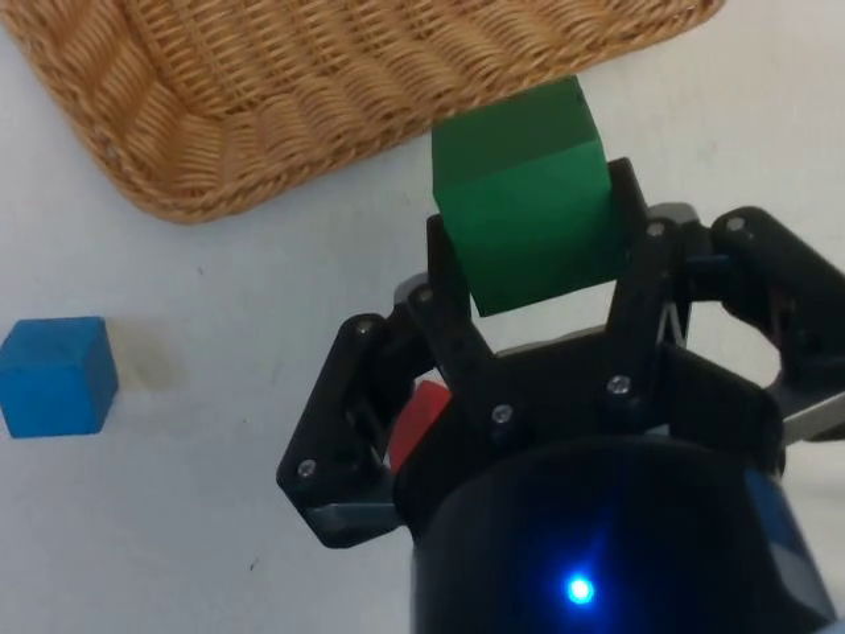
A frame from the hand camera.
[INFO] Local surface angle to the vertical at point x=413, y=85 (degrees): 17 deg
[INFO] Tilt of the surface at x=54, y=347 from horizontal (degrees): 89 deg
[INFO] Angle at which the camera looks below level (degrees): 58 deg
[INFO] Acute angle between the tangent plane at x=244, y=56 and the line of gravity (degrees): 88 deg
